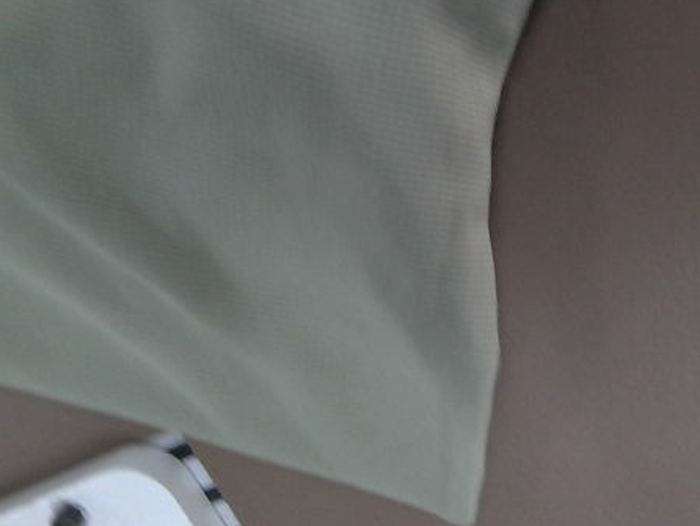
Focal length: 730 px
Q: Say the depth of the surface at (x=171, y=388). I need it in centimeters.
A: Roughly 25.0 cm from the viewpoint.
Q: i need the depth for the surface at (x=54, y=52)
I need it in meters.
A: 0.216 m or so.
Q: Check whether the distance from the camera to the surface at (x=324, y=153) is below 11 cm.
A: no
